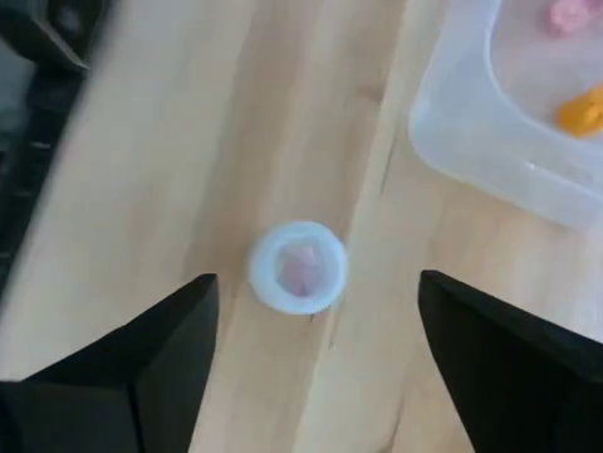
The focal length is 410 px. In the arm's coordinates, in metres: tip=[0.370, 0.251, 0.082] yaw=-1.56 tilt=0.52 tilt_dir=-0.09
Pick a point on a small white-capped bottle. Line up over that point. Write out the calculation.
Small white-capped bottle: at (298, 267)
Spot straight below the gripper: (305, 293)
Offset right in the picture ~ -0.003 m
Offset up in the picture ~ 0.011 m
Picture right, in the arm's axes = (cos(yaw), sin(yaw)) = (cos(-1.56), sin(-1.56)) = (0.011, -1.000)
Picture up, in the arm's axes = (-sin(yaw), cos(yaw)) = (1.000, 0.011)
Move = offset right * picture right + offset up * picture up = -0.003 * (0.011, -1.000) + 0.011 * (1.000, 0.011) = (0.011, 0.003) m
Goal = tip + move = (0.370, 0.251) + (0.011, 0.003) = (0.381, 0.254) m
Length of the move = sqrt(0.011**2 + 0.003**2) = 0.011 m
Lined up to begin with (within 0.02 m)? 0.011 < 0.02, so yes
